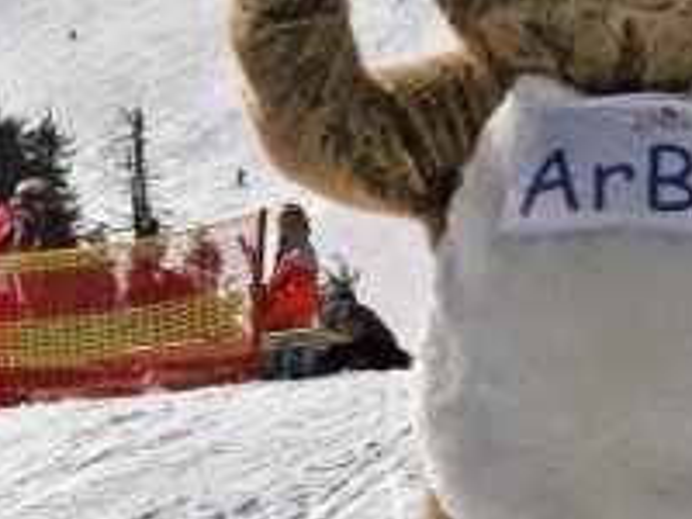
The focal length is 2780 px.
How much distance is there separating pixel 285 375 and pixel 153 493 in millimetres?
4702

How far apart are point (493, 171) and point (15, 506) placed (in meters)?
7.99

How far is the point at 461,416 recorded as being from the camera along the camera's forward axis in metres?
3.59

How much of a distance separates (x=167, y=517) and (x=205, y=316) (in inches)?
246

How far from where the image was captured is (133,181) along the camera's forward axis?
6980 centimetres

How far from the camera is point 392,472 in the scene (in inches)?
439

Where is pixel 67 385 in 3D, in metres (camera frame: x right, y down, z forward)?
(-1.62, 0.75, 17.13)

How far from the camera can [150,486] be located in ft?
37.4

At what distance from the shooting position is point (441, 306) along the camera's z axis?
372cm

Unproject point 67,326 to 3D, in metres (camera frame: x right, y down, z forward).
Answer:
(-1.63, 0.40, 17.22)

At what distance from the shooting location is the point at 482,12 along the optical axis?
3.86 m

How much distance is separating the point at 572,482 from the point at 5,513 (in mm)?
8115

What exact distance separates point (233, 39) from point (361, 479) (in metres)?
7.31

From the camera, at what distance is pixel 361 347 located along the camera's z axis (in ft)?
52.3

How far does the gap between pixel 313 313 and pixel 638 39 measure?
12751 millimetres

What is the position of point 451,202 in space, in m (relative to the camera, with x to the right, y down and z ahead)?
(0.14, -0.08, 3.81)

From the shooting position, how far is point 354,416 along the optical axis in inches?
479

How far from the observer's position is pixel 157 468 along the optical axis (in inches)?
461
